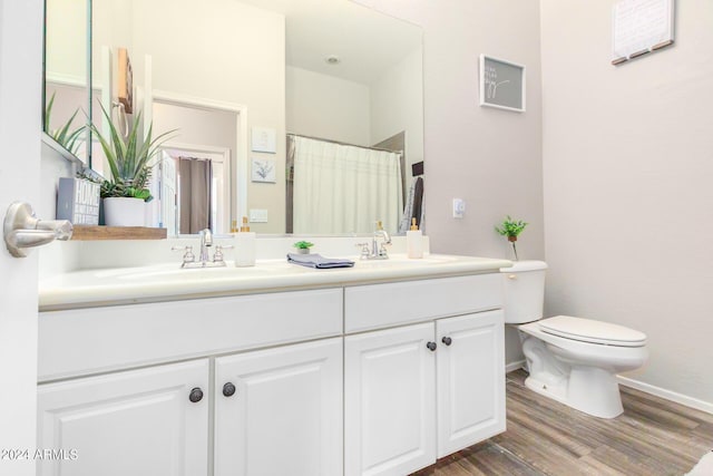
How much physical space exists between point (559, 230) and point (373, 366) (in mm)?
1792

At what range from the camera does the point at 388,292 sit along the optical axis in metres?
1.09

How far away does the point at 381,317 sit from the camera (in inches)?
42.7

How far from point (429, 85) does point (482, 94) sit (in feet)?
1.25

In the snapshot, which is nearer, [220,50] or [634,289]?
[220,50]

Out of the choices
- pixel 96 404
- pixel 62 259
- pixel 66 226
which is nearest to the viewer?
pixel 66 226

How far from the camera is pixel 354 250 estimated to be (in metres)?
1.66

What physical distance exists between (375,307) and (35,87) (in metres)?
0.89

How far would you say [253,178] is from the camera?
145cm

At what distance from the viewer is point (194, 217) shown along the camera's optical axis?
1.34 m

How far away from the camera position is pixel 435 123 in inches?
74.4

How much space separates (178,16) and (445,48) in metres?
1.35

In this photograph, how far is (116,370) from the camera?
733 mm

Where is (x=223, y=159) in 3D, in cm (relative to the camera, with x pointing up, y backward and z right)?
(32, -140, -55)

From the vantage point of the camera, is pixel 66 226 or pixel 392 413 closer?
pixel 66 226

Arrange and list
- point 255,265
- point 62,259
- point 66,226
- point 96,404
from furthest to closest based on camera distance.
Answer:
point 255,265 > point 62,259 > point 96,404 > point 66,226

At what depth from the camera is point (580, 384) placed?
170cm

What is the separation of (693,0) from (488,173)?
1.21m

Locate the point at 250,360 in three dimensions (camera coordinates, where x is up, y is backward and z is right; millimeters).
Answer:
(-314, -869, -273)

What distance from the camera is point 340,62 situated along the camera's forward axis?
1.67 metres

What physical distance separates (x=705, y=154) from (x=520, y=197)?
85 centimetres

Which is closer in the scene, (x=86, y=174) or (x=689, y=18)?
(x=86, y=174)

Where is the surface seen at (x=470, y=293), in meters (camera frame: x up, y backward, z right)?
(-0.21, -1.29, 0.44)
